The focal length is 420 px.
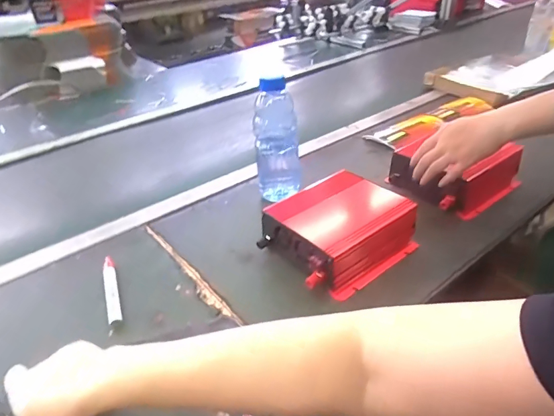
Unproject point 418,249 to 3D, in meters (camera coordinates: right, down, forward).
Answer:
(0.196, 0.058, 0.576)

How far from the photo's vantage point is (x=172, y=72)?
1530mm

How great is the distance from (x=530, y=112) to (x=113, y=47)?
1202 mm

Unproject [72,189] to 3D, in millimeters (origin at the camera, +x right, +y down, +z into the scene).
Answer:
(-467, -42, 950)

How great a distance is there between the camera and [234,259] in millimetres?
588

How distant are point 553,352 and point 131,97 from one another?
1197 mm

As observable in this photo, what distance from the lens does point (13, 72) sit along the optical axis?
120.5 cm

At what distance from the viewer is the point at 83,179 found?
95.6 centimetres

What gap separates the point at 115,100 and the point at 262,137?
70.3cm

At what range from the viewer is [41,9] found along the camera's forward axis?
1.30 metres

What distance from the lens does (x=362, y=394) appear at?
0.980 ft

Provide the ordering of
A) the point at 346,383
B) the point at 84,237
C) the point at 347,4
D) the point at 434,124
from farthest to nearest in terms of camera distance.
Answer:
the point at 347,4 > the point at 434,124 > the point at 84,237 > the point at 346,383

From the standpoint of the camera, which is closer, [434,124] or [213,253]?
[213,253]

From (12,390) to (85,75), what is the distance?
3.459 ft

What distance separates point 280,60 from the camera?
142.4cm

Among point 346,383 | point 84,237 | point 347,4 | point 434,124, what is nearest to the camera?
point 346,383

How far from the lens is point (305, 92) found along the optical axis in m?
1.37

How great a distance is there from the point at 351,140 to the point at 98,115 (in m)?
0.70

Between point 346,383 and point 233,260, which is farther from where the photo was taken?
point 233,260

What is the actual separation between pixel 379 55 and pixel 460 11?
1.734 feet

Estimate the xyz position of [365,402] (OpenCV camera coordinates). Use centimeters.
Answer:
(6.3, 13.9, 29.9)

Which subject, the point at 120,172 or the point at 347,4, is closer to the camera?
the point at 120,172

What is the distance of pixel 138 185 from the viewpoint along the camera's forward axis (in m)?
0.99
